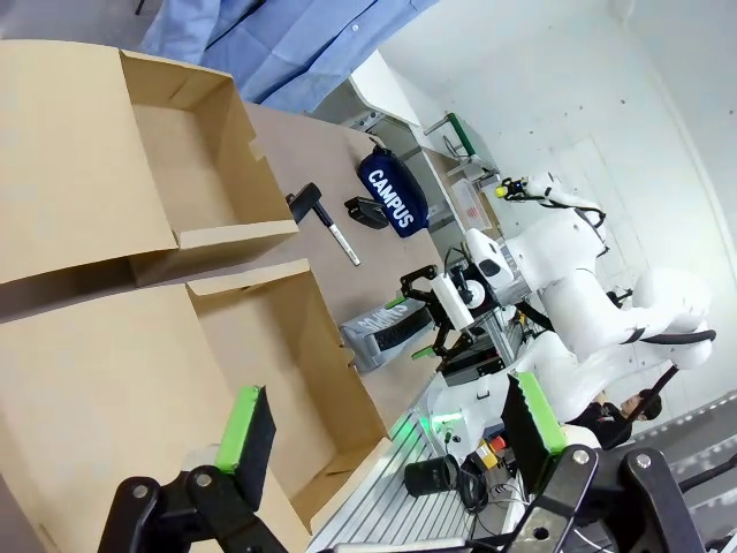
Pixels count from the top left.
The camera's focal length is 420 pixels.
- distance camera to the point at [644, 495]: 7.3 cm
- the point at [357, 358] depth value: 60.1 cm
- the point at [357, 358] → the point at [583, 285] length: 34.8 cm
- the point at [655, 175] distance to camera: 281.1 cm
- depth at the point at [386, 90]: 153.7 cm
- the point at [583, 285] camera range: 55.1 cm
